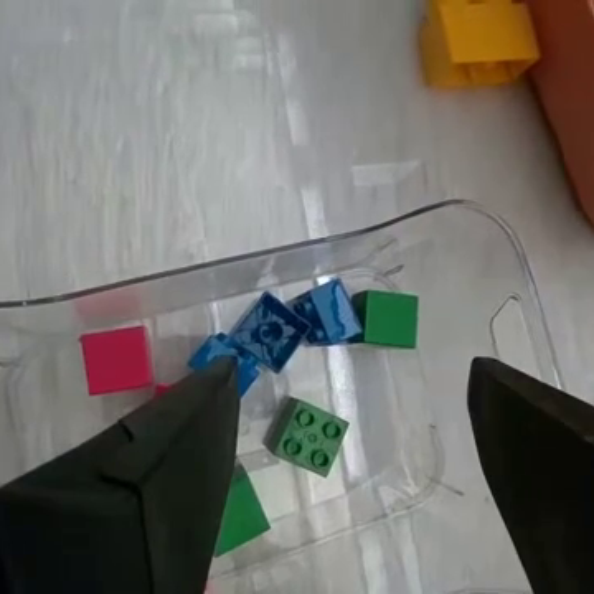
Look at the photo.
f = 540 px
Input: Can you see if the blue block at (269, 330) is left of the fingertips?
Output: yep
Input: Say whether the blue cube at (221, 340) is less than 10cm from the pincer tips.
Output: nope
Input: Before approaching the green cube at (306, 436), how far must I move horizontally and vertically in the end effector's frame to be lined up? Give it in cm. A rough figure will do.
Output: left: 1cm and down: 12cm
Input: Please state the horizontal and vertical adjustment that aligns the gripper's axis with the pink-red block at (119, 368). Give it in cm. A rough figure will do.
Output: left: 10cm and down: 7cm
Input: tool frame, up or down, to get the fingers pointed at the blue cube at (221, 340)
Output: down
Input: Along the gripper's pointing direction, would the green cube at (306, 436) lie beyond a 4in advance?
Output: yep
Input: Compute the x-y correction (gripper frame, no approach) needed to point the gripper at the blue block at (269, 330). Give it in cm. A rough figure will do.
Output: left: 3cm and down: 6cm
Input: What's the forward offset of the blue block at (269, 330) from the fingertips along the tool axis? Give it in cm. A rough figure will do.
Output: 17cm
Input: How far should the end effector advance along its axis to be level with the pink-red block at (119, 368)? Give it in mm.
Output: 134mm
